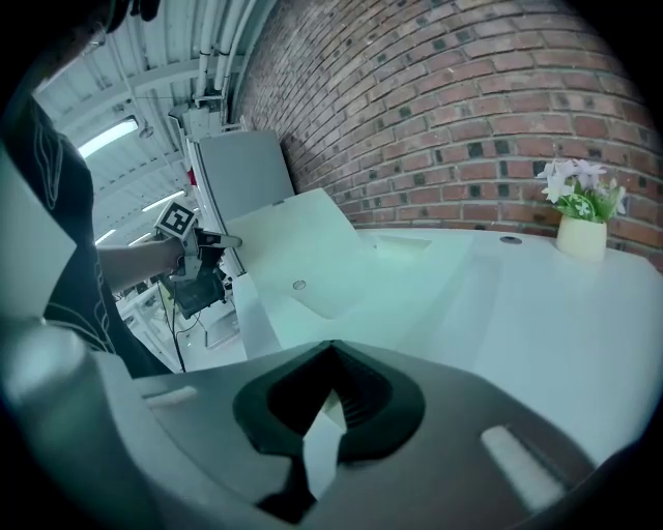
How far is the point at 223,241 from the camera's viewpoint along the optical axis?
0.322 meters

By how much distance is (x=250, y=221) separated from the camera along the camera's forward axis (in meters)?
0.397

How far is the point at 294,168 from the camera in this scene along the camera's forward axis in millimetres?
973

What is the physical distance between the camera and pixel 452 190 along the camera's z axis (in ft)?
1.266

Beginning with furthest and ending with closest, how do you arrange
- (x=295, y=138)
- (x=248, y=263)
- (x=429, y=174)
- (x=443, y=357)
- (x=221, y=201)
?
(x=295, y=138)
(x=221, y=201)
(x=429, y=174)
(x=248, y=263)
(x=443, y=357)

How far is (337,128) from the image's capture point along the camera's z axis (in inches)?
22.88

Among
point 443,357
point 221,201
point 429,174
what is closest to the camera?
point 443,357

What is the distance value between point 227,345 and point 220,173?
5.667ft

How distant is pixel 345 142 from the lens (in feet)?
1.941

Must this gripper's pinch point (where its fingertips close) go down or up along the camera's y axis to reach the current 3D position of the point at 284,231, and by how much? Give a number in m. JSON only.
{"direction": "up", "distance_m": 0.143}

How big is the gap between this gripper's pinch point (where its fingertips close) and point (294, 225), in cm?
36.1

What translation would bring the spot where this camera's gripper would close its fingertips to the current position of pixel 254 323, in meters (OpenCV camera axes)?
(-0.144, 0.065, 0.180)

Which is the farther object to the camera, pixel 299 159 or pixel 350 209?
pixel 299 159

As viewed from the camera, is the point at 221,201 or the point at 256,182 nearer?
the point at 221,201

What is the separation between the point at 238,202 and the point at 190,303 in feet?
4.459

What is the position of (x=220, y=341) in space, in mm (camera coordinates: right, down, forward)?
(-1288, 901, 1514)

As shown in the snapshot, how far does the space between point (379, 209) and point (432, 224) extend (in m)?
0.232

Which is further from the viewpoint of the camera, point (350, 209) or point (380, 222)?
point (350, 209)

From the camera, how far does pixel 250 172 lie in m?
0.795

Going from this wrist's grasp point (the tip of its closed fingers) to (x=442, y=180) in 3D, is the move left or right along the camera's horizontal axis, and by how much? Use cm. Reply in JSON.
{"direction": "right", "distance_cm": 36.4}

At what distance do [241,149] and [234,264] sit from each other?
69.3 centimetres

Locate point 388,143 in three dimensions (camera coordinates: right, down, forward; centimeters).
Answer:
(21.5, -44.0, 46.1)

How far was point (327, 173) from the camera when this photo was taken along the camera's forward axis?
30.24 inches

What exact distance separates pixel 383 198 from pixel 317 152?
0.472 m

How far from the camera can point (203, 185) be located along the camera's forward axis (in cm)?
65.8

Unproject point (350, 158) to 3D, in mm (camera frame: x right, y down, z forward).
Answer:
(95, -477, 621)

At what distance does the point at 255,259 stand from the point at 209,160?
78.8 cm
